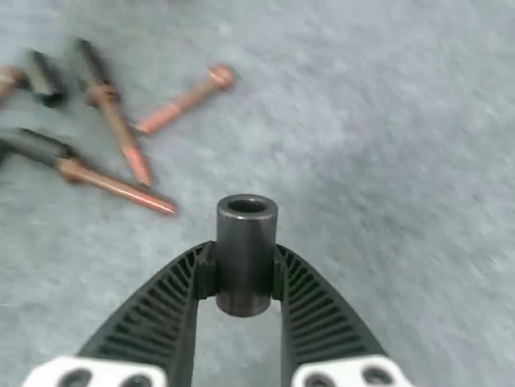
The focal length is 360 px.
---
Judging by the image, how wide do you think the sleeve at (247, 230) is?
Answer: 19 mm.
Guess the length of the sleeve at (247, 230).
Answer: 42 mm.
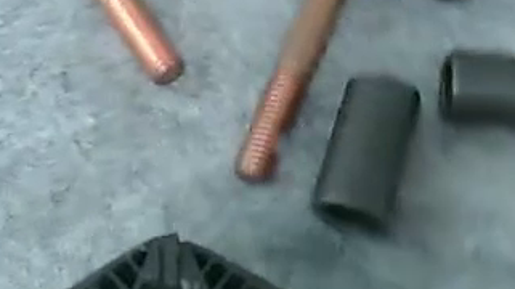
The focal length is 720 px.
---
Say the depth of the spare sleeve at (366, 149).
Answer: 162 mm.
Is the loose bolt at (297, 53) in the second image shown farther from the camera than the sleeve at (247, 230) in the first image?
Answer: Yep.
